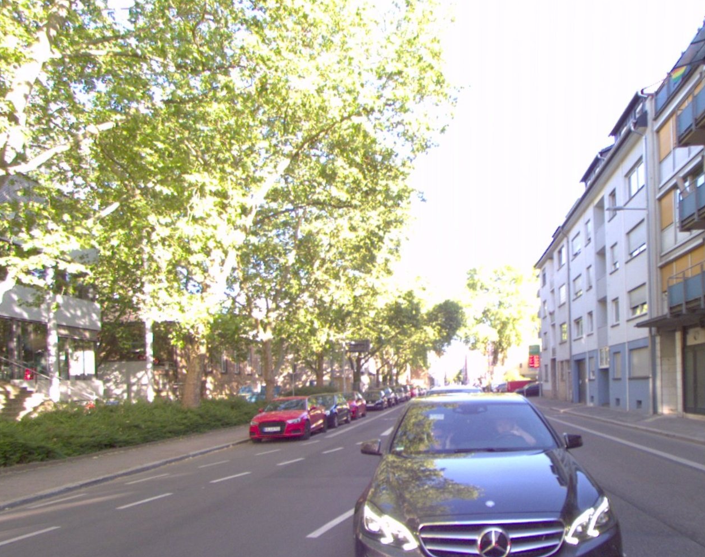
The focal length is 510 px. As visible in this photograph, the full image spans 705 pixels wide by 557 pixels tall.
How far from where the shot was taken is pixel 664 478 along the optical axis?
24.9 ft

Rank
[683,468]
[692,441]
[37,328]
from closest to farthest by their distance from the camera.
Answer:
[683,468]
[692,441]
[37,328]

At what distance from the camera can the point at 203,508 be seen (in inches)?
301

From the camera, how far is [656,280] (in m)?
19.7

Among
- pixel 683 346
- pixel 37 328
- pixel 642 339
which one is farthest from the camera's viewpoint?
pixel 37 328

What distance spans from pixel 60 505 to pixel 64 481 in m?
1.90

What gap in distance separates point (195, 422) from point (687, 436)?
15.7 meters

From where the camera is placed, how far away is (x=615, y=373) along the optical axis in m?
24.6

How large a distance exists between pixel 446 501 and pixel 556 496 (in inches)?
30.9

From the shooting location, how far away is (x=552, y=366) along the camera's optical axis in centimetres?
4105

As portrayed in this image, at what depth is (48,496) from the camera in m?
9.36

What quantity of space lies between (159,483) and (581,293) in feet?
97.2

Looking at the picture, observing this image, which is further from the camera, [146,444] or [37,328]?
[37,328]

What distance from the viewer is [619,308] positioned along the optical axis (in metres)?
24.0

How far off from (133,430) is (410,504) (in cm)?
1423

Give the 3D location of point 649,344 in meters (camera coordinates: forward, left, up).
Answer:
(19.28, -12.34, -2.53)

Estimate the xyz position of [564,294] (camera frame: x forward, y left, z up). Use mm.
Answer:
(37264, -16234, -1043)

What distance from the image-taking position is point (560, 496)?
3248mm

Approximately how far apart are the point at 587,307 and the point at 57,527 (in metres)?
29.8

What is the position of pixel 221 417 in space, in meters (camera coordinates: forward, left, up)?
(19.99, 4.72, -5.30)

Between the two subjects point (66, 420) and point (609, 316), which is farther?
point (609, 316)

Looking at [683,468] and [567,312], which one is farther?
[567,312]

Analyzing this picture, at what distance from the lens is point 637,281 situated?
21806mm
